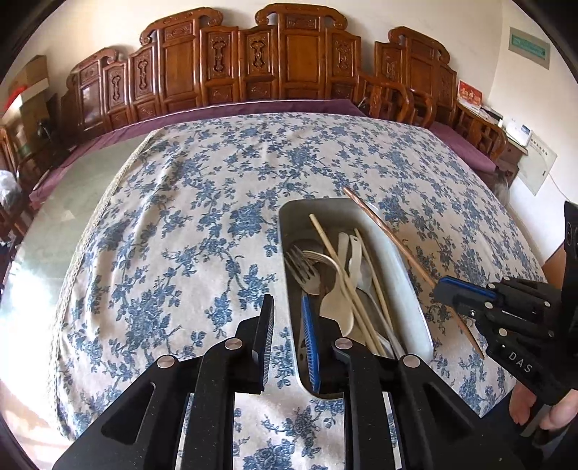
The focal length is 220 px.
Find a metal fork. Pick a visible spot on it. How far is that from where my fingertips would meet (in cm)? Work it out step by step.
Where the fingertips would meet: pixel (288, 304), depth ≈ 13.1 cm
Metal fork: pixel (300, 266), depth ≈ 24.5 cm
Forward = object depth - fingertip depth = 24.5 - 13.1 = 11.4 cm
Right of the fingertips ≈ 1.3 cm
Down from the fingertips ≈ -1.2 cm
Straight-line distance = √(forward² + right² + down²) = √(11.4² + 1.3² + (-1.2)²) = 11.5 cm
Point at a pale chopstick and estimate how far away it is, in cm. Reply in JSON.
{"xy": [362, 317], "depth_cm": 21.0}
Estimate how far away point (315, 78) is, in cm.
100.5
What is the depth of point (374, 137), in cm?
52.3
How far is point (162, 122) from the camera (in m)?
0.918
